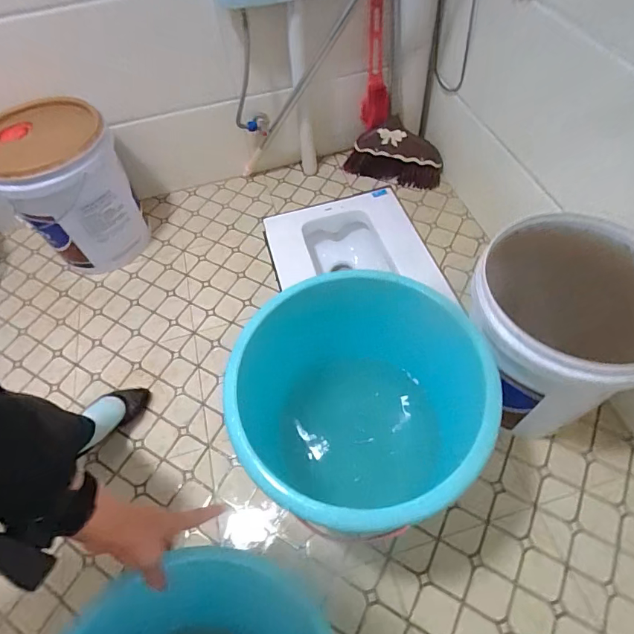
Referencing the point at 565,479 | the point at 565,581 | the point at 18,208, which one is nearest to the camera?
the point at 565,581

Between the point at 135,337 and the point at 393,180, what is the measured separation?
93.3 cm

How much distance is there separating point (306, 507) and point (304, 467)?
0.889 feet

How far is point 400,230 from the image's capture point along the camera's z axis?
1.366m

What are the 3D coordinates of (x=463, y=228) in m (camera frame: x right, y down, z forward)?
(0.446, -0.276, 1.286)

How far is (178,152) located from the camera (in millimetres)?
1551

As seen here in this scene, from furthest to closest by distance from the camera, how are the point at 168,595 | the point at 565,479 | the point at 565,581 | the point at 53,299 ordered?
the point at 53,299
the point at 565,479
the point at 565,581
the point at 168,595

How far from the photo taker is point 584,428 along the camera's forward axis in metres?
0.919

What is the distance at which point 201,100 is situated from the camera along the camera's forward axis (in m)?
1.363

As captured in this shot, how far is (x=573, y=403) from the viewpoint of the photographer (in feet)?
2.609

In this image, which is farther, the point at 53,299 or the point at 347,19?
the point at 53,299

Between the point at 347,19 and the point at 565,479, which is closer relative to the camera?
the point at 565,479

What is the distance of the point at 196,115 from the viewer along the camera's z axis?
4.640 ft

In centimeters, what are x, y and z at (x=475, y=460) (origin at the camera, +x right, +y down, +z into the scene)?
(20.3, 18.2, 55.6)

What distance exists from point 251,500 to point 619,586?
2.239 ft

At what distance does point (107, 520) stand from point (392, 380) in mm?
527

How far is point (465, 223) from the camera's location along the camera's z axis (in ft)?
4.237

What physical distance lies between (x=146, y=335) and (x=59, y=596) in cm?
56.8

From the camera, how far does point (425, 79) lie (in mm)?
1541

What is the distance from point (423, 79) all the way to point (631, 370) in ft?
4.458

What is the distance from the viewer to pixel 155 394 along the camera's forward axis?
1041 millimetres

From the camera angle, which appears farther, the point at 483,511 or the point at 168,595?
the point at 483,511

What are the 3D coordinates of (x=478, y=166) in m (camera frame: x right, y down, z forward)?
(0.487, -0.457, 1.254)
